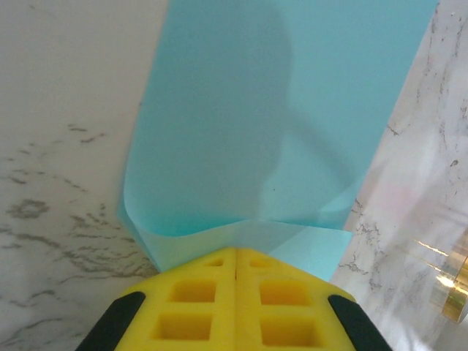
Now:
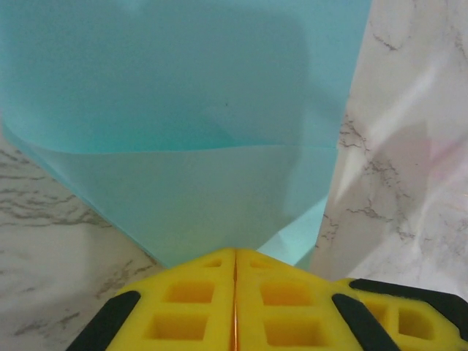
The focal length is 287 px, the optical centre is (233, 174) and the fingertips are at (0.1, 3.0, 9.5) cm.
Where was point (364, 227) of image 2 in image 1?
[346, 279]
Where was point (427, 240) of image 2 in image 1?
[390, 289]
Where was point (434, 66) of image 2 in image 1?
[423, 146]
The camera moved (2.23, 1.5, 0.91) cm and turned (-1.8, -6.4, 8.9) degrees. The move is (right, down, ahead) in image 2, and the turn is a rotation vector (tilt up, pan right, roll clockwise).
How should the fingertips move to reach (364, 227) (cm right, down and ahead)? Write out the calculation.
Same point in image 1: (346, 279)
Lens distortion: small
With the camera's turn undone = (346, 279) rotated by (1.8, 6.4, -8.9) degrees = (399, 252)
Parallax in x = 399 − 364 = 35 px
Pixels from centre = 399 − 233 = 166 px
Depth = (focal length × move right − pixels from centre × move ahead) ÷ parallax = (287 × 2.23 − 166 × 0.91) ÷ 35 = (640.01 − 151.06) ÷ 35 = 488.95 ÷ 35 = 14.0 cm
Right of the camera = (x − centre x) × depth ÷ focal length = (364 − 233) × 14.0 ÷ 287 = 6.4 cm
Down from the camera = (y − centre y) × depth ÷ focal length = (227 − 174) × 14.0 ÷ 287 = 2.6 cm
Offset = (right, down, depth) − fingertips = (6.4, 2.6, 14.0) − (0.1, 3.0, 9.5) = (6.3, -0.4, 4.5) cm
Between the fingers? no
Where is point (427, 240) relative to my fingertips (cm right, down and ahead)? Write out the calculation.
Same point in image 1: (390, 289)
Lens distortion: small
With the camera's turn undone = (390, 289) rotated by (1.8, 6.4, -8.9) degrees = (449, 257)
Parallax in x = 449 − 427 = 22 px
Pixels from centre = 449 − 233 = 216 px
Depth = (focal length × move right − pixels from centre × move ahead) ÷ parallax = (287 × 2.23 − 216 × 0.91) ÷ 22 = (640.01 − 196.56) ÷ 22 = 443.45 ÷ 22 = 20.2 cm
Right of the camera ≈ 13.9 cm
Down from the camera ≈ 4.7 cm
Offset = (right, down, depth) − fingertips = (13.9, 4.7, 20.2) − (0.1, 3.0, 9.5) = (13.8, 1.7, 10.7) cm
Between the fingers? no
